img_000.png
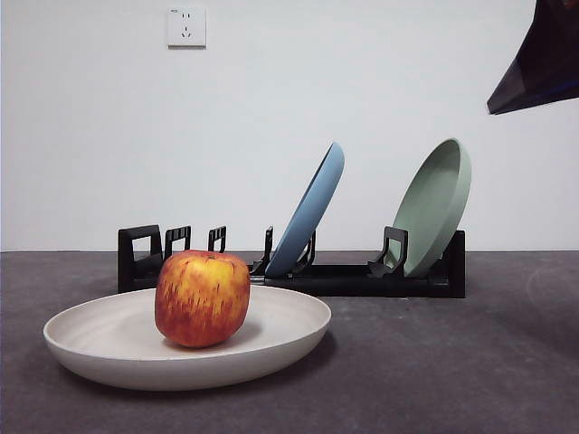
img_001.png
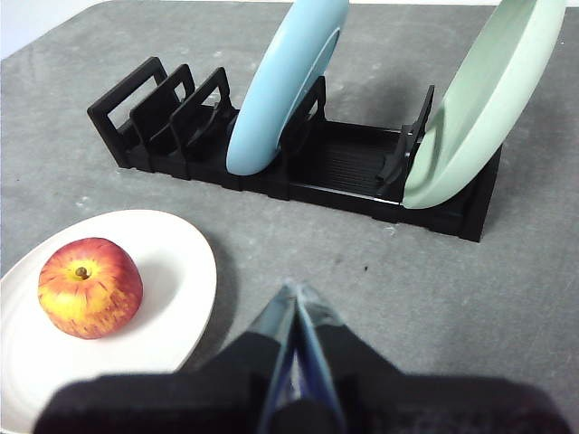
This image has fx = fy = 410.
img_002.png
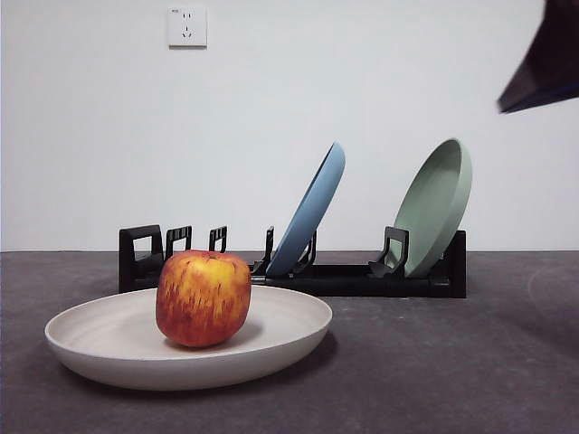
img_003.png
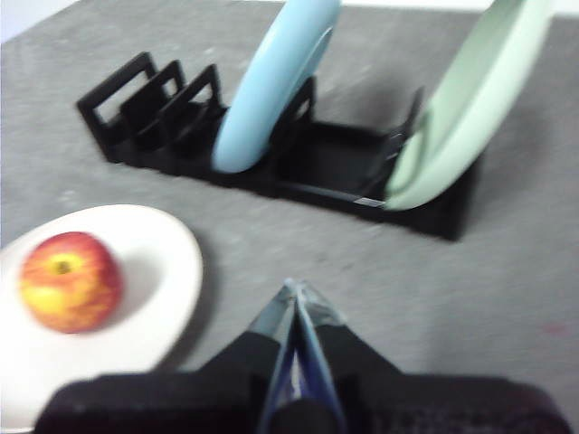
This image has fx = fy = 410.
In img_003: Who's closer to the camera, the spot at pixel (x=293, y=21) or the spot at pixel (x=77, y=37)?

the spot at pixel (x=293, y=21)

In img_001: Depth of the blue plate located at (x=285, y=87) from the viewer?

29.1 cm

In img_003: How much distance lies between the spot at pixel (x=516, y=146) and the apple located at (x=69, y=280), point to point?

42.8 cm

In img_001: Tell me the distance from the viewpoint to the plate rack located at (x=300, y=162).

41.9 cm

